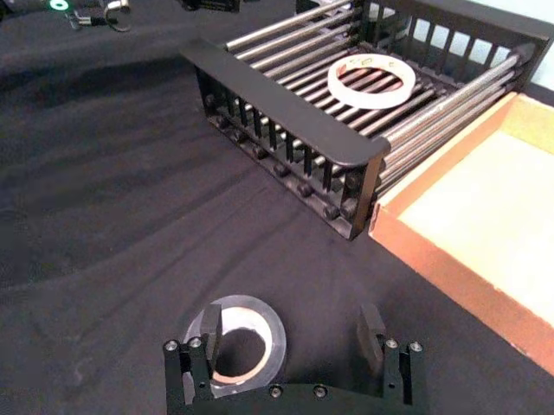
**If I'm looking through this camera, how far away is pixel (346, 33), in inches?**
16.8 in

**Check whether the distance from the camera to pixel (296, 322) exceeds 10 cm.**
yes

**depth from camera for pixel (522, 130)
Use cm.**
32.4 cm

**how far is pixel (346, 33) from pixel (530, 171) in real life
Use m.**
0.266 m

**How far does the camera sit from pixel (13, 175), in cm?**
34.0 cm

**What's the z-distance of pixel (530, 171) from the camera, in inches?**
11.9 in

